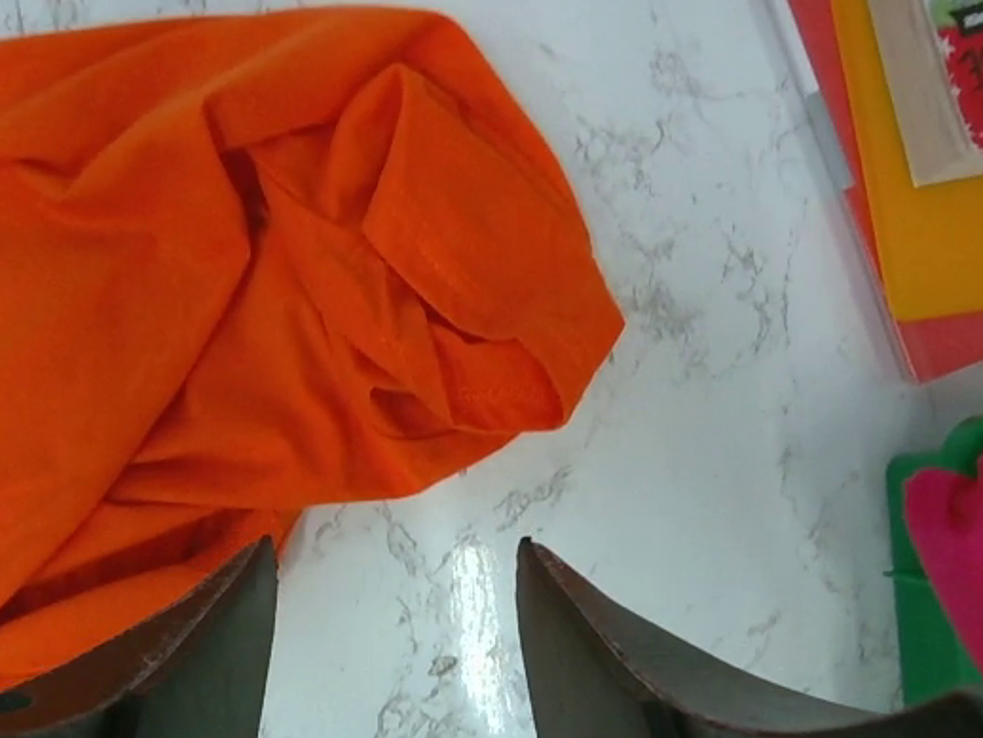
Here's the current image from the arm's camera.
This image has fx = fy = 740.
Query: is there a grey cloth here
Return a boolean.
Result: false
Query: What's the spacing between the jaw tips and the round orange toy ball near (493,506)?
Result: The camera can't see the round orange toy ball from here.
